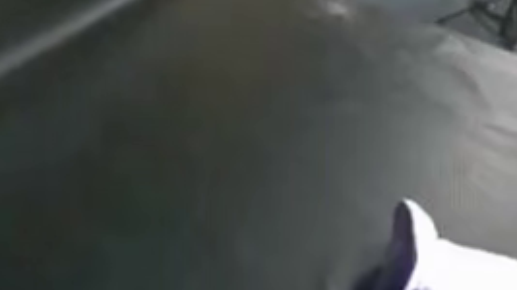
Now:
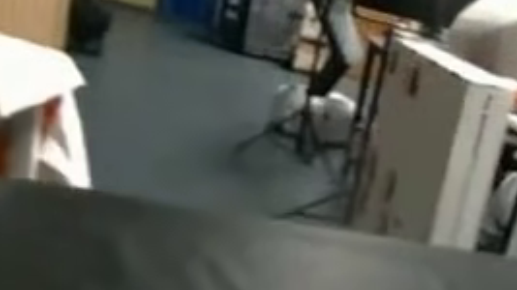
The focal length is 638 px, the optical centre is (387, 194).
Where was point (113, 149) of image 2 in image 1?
hidden
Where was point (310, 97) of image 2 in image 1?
out of view
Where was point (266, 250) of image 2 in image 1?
out of view
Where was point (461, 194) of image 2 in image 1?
out of view
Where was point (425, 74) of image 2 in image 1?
out of view
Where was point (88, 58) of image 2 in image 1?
out of view
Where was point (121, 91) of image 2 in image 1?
out of view
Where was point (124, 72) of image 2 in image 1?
out of view
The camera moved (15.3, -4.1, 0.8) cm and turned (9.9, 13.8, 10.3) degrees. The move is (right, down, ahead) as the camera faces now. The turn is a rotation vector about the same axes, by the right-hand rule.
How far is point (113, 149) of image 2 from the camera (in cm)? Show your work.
Match in image 1: hidden, so can't triangulate
Depth by eye ≈ 289.0 cm
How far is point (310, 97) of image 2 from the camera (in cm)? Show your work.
Match in image 1: out of view, so can't triangulate
Depth by eye ≈ 372.5 cm
